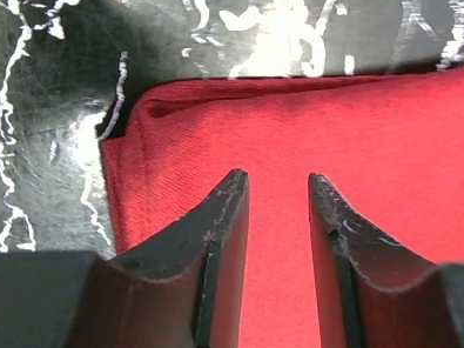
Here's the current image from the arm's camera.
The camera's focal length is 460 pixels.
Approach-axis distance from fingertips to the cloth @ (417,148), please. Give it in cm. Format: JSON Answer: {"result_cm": 6.7}
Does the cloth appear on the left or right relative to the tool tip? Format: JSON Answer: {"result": "right"}
